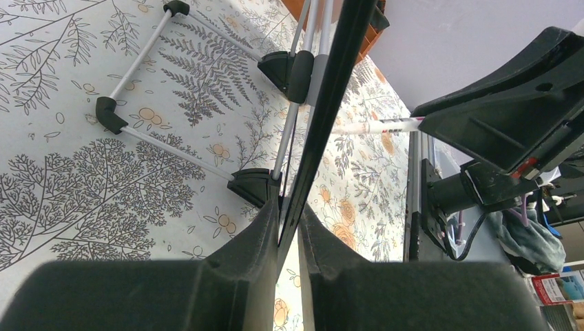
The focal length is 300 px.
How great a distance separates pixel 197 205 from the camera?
0.212 m

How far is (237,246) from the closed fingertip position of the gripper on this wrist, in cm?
6.3

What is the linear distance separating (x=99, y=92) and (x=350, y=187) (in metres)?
0.275

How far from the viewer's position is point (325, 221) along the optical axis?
0.308 metres

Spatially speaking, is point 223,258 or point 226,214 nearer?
point 223,258

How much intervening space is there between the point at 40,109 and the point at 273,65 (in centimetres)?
21.2

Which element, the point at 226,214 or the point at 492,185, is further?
the point at 492,185

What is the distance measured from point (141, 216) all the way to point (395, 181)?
39.2 cm

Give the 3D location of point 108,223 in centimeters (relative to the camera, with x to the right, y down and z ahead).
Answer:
(-10.6, 3.1, 16.7)

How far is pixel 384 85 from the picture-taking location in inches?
25.65

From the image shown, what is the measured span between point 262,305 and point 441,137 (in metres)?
0.197

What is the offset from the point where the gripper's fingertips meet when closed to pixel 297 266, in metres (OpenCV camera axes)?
(0.005, 0.065, 0.105)

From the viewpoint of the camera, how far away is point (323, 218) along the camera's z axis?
0.308 metres

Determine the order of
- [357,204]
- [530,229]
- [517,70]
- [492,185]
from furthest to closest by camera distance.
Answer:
[530,229] > [492,185] > [357,204] > [517,70]

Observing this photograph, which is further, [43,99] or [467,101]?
[467,101]

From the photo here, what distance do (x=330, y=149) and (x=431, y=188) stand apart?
26.2 cm

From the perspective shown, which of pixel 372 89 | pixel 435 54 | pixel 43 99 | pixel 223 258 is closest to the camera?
pixel 223 258

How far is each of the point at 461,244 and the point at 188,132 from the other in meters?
0.535

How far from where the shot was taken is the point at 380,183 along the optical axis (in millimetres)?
436

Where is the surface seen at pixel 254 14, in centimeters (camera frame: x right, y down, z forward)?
(-5.1, -20.0, 38.3)

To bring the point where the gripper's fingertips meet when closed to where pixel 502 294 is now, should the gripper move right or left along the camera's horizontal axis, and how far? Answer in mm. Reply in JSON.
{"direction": "right", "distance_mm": 25}

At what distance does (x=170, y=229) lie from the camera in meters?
0.191

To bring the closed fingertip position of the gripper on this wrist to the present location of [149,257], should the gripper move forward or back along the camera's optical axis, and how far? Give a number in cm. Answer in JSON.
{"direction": "forward", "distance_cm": 2.6}

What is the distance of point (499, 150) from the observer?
22.2 cm

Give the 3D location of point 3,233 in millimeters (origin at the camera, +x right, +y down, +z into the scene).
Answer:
(-134, 30, 136)

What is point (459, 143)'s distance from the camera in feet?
0.728

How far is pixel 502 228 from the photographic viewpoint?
74.6 cm
